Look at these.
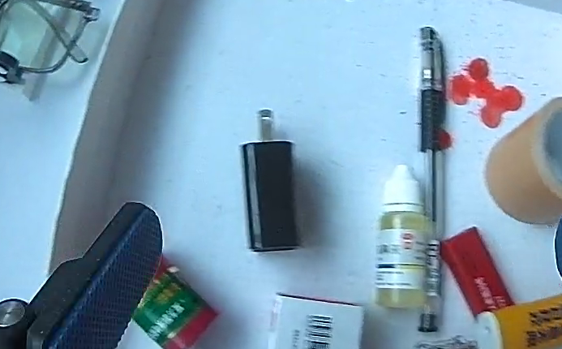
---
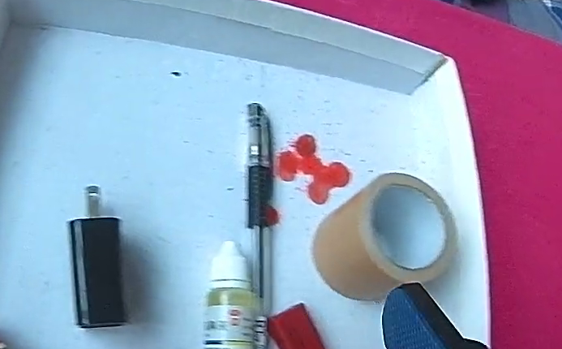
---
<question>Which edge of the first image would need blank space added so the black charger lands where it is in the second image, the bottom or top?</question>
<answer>Top</answer>
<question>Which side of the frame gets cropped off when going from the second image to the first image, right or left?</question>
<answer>Right</answer>
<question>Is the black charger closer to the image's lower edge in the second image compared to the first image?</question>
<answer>Yes</answer>
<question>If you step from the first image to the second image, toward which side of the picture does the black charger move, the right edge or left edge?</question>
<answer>Left edge</answer>
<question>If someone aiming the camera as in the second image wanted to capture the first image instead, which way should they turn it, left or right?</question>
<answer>Left</answer>
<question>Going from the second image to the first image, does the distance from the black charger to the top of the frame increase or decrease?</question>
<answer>Decrease</answer>
